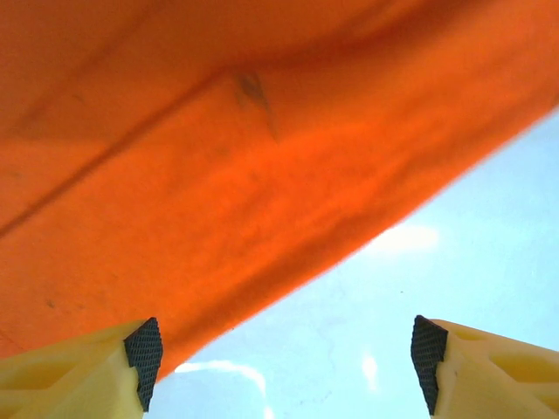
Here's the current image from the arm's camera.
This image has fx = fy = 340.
Find the depth of pixel [134, 256]. ~16.0cm
Tell me how far into the scene pixel [224, 161] sits, measured from the camera. ~14.6cm
Estimate the distance from the camera to pixel [465, 276]. ~19.3cm
Depth-wise, pixel [501, 120] or pixel [493, 278]: which comes first? pixel [501, 120]
